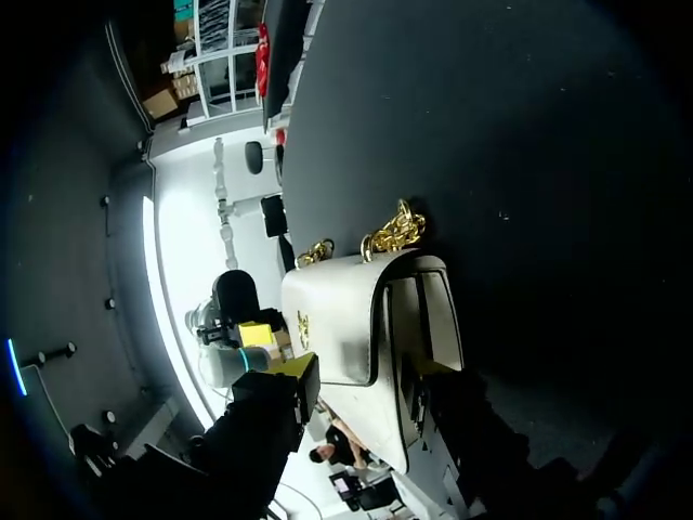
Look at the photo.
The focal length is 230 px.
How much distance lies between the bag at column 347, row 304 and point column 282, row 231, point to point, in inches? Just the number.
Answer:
66.8
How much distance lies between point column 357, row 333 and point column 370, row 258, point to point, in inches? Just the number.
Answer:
1.6
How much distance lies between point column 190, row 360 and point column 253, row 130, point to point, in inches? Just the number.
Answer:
135.3
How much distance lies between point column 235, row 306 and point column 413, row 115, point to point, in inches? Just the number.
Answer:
13.3
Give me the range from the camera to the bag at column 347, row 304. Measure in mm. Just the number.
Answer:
111
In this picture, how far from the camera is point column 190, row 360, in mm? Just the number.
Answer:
2329
